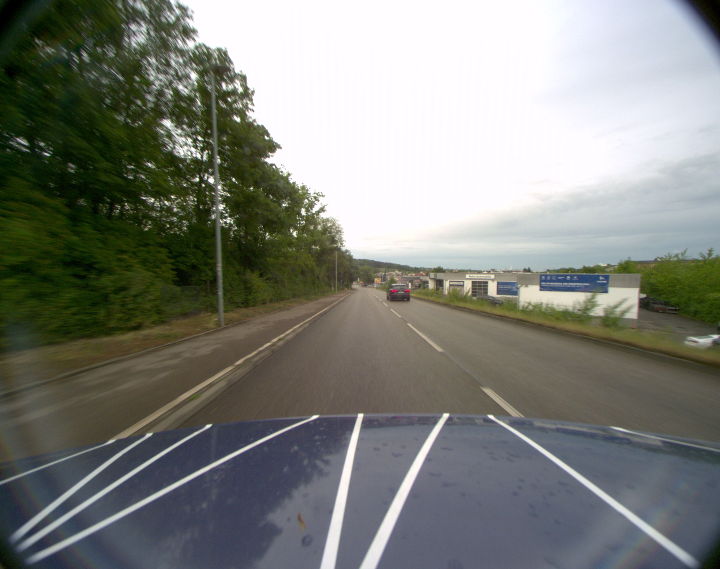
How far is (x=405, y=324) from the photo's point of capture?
10494 mm

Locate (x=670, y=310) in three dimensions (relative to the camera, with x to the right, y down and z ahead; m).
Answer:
(43.90, 3.27, 35.88)

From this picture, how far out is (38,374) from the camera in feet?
13.4

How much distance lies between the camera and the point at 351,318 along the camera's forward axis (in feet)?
41.5

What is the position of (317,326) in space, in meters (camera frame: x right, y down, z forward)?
(-1.84, 1.61, 10.45)

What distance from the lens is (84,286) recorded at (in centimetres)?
598

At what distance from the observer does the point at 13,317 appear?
4.52 meters

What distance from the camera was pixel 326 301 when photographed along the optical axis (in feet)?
80.6

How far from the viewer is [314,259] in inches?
1472

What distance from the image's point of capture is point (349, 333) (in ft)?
28.6

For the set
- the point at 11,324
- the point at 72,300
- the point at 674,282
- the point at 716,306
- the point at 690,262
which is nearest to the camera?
the point at 11,324

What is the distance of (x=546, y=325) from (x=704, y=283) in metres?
45.2

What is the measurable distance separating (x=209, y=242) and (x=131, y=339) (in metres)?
5.62

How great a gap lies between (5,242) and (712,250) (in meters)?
66.9

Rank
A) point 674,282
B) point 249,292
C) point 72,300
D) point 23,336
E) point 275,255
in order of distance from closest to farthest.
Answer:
point 23,336
point 72,300
point 249,292
point 275,255
point 674,282

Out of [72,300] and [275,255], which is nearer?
[72,300]

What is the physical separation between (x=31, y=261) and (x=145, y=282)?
7.53 ft

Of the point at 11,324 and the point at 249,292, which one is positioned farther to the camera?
the point at 249,292

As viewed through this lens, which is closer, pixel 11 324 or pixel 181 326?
pixel 11 324

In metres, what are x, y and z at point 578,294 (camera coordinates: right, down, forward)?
(24.56, 0.82, 28.57)

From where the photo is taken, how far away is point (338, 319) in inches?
483

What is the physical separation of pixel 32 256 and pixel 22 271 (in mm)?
381

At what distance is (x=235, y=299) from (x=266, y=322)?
3.54 meters
